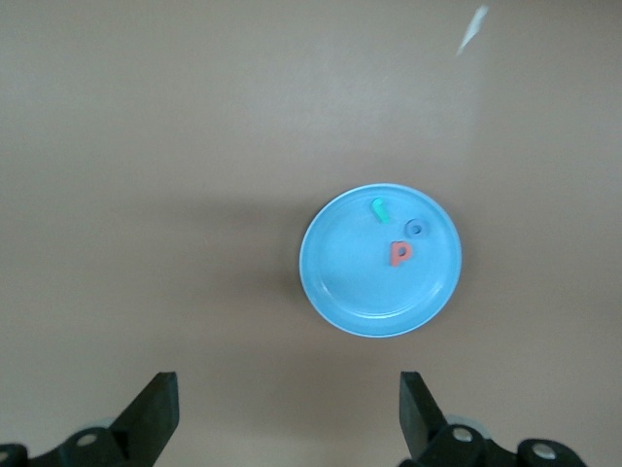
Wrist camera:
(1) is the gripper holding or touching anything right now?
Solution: no, the gripper isn't holding or touching anything.
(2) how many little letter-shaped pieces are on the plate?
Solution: there are three pieces on the plate.
(3) At what distance from the camera does the spot at pixel (351,26) appear?
Solution: 42.9 centimeters
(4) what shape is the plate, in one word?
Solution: round
(5) Depth to the spot at pixel (573,364), please.
Solution: 51.8 centimeters
(6) What is the Euclidean distance between the spot at pixel (132,305) and the blue plate located at (335,293)?
Solution: 27.7 centimeters
(7) The spot at pixel (573,364) is how far from the spot at pixel (42,371)?
Solution: 75.2 centimeters
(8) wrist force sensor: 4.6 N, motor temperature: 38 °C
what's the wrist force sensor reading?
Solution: 4.6 N
